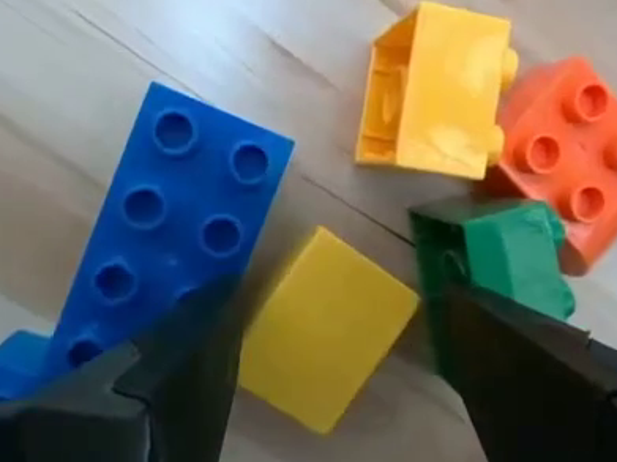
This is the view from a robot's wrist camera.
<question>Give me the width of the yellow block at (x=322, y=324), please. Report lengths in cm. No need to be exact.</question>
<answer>3 centimeters.</answer>
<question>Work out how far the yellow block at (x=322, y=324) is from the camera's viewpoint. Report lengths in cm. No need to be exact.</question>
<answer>11 centimeters.</answer>
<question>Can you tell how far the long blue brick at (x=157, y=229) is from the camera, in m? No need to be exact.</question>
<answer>0.10 meters.</answer>
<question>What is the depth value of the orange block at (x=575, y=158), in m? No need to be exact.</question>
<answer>0.12 meters.</answer>
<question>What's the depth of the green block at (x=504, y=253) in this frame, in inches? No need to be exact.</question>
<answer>4 inches.</answer>
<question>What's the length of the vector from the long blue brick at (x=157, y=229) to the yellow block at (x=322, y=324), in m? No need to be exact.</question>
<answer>0.04 meters.</answer>
